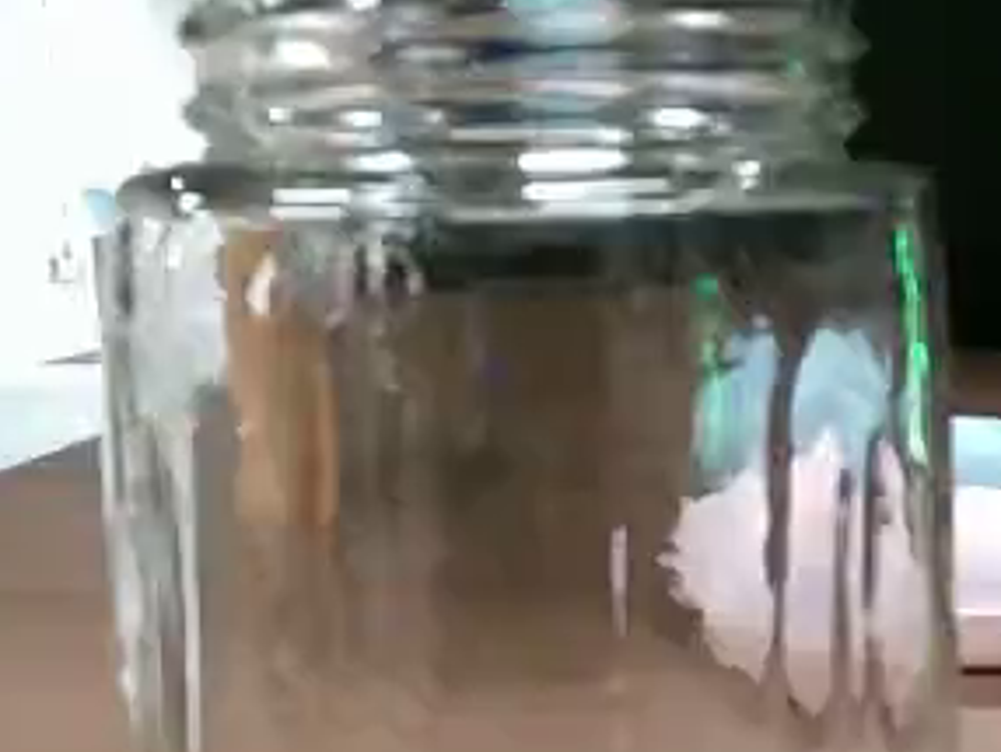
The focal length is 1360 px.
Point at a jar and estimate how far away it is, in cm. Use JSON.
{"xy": [530, 484], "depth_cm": 10.4}
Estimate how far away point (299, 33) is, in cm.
10.5
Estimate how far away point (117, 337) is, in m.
0.108
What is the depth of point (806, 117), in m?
0.111
